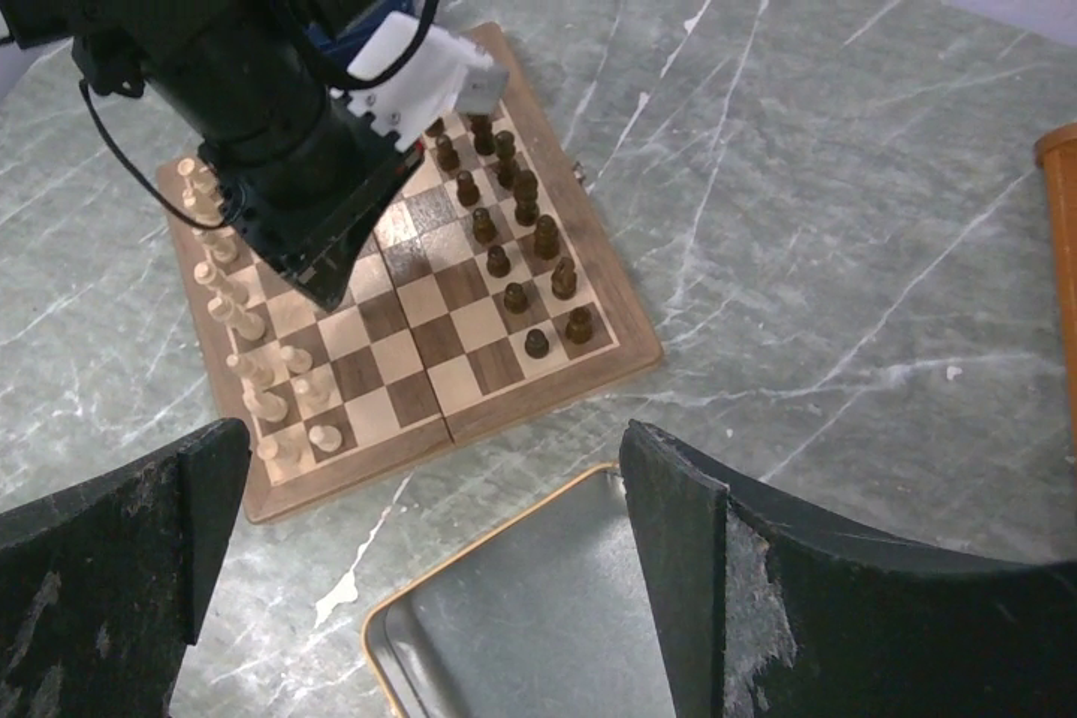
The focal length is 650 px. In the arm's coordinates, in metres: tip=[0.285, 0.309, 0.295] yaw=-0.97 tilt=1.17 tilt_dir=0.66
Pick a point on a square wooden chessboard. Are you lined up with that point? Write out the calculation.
Square wooden chessboard: at (425, 373)
Where the gripper would land if lowered vertically: (517, 510)
Gap right in the picture ≈ -0.056 m
Gap up in the picture ≈ 0.087 m
Picture right, in the arm's axes = (cos(yaw), sin(yaw)) = (cos(-0.97), sin(-0.97)) = (0.565, -0.825)
Picture up, in the arm's axes = (-sin(yaw), cos(yaw)) = (0.825, 0.565)
Move = gap right × picture right + gap up × picture up = -0.056 × (0.565, -0.825) + 0.087 × (0.825, 0.565) = (0.040, 0.095) m
Target = tip + move = (0.285, 0.309) + (0.040, 0.095) = (0.325, 0.404) m
Distance to move = √(0.040² + 0.095²) = 0.103 m
Lined up (within 0.02 m)? 0.103 ≥ 0.02, so no
